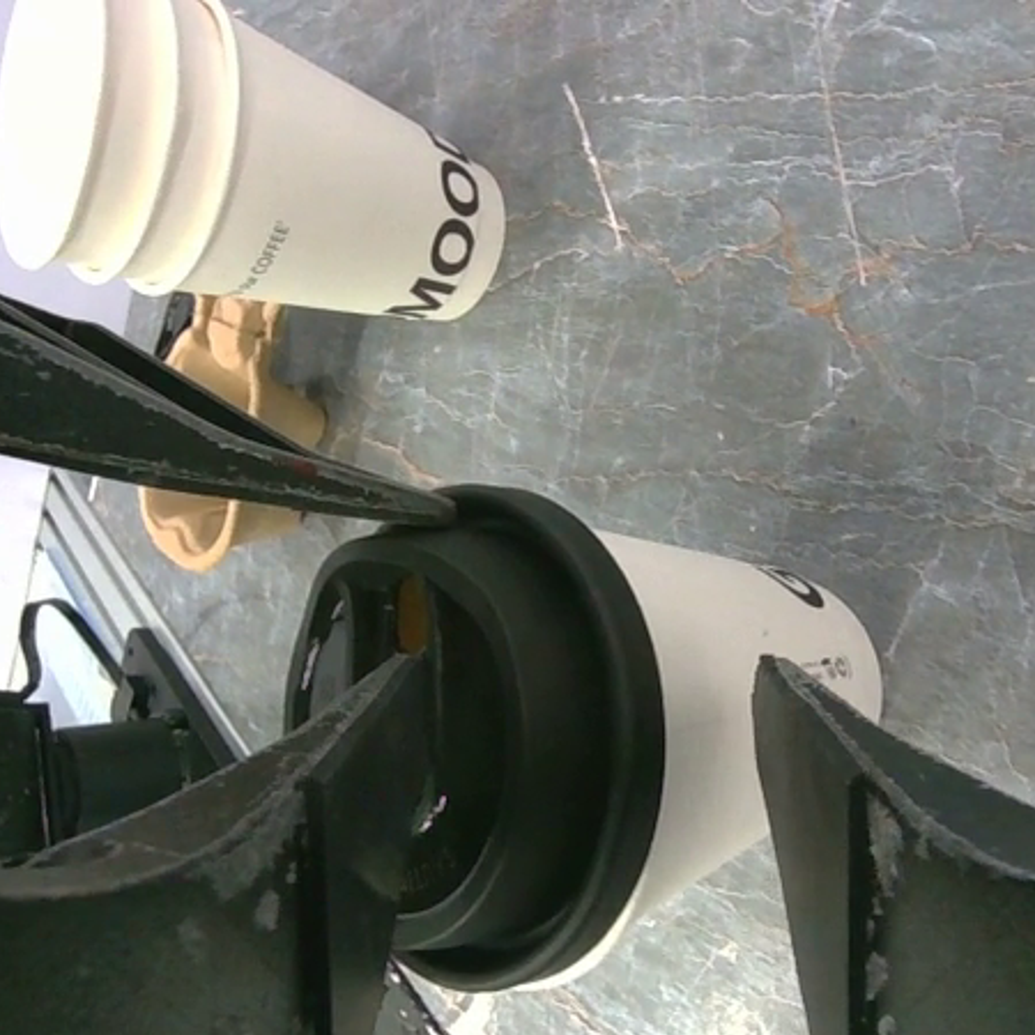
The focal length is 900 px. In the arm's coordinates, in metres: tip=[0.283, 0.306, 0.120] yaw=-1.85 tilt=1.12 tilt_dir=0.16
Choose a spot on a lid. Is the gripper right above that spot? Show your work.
Lid: at (47, 113)
Spot straight below the gripper: (591, 679)
Offset right in the picture ≈ -0.161 m
Offset up in the picture ≈ 0.147 m
Picture right, in the arm's axes = (cos(yaw), sin(yaw)) = (cos(-1.85), sin(-1.85)) = (-0.276, -0.961)
Picture up, in the arm's axes = (-sin(yaw), cos(yaw)) = (0.961, -0.276)
Move = offset right × picture right + offset up × picture up = -0.161 × (-0.276, -0.961) + 0.147 × (0.961, -0.276) = (0.186, 0.114) m
Goal = tip + move = (0.283, 0.306) + (0.186, 0.114) = (0.469, 0.420) m
Length of the move = √(0.186² + 0.114²) = 0.218 m
Lined up (within 0.02 m)? 0.218 ≥ 0.02, so no
